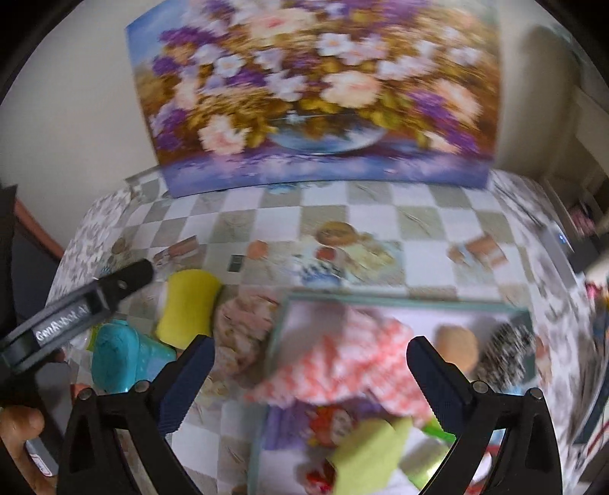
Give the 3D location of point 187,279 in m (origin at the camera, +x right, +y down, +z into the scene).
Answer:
(-0.149, 0.013, 0.261)

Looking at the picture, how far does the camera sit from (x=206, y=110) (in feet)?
0.904

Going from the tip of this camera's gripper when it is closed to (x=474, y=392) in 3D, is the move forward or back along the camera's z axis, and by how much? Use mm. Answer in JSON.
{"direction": "back", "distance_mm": 71}

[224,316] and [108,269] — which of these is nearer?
[224,316]

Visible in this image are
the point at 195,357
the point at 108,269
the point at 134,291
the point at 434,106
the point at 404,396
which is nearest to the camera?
the point at 195,357

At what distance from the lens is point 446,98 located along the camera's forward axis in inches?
8.74

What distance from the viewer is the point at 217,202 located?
0.366 metres

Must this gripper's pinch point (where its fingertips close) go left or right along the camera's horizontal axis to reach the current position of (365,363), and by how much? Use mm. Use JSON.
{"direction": "right", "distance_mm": 44}

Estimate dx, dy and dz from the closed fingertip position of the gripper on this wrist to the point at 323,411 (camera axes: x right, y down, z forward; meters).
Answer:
(0.012, 0.089, 0.049)

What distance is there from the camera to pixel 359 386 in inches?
6.52

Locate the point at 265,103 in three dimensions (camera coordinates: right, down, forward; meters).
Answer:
(-0.061, -0.235, 0.269)

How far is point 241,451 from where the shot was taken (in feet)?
0.612

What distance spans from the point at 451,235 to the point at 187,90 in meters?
0.448

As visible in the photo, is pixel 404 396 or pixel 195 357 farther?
pixel 404 396

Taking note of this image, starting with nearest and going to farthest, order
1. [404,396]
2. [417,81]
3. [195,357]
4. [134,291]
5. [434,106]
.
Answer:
[195,357], [134,291], [404,396], [417,81], [434,106]

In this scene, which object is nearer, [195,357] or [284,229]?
[195,357]

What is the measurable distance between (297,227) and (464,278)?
230 millimetres

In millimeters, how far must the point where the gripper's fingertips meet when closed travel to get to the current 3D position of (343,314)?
118

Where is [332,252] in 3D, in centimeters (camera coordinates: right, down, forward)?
(2.9, -2.0, 28.7)

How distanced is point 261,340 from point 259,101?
316mm

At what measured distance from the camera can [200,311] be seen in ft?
0.811

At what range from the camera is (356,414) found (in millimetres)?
177

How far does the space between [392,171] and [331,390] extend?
31.1cm

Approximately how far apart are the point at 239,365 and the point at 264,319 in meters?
0.056

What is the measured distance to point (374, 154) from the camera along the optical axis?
30.9 centimetres

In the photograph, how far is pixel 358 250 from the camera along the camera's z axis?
0.929 feet

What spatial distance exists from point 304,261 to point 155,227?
0.305 m
